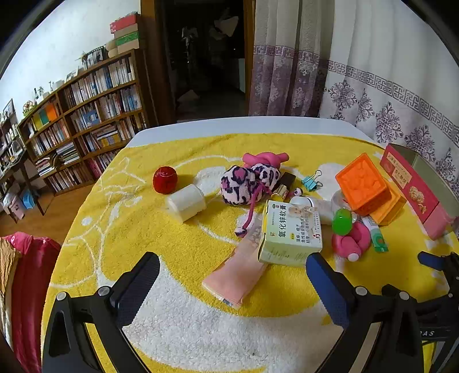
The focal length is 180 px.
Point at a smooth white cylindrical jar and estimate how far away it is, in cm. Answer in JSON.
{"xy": [188, 202], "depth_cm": 20.5}
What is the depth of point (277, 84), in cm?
58.1
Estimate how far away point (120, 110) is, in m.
1.086
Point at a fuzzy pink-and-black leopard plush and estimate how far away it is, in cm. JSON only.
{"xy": [247, 184], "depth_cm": 21.9}
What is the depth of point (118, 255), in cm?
18.3
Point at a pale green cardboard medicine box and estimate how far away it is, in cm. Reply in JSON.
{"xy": [290, 232], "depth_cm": 13.6}
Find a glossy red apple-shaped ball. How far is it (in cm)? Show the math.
Pixel: (164, 179)
Opposite edges: (162, 194), (168, 166)
Size in pixels = sqrt((168 - 162)^2 + (194 - 166)^2) = 29 px
Actual size ≈ 4.2 cm
Depth = focal length * actual size / size in pixels = 180 * 4.2 / 29 = 26.1 cm
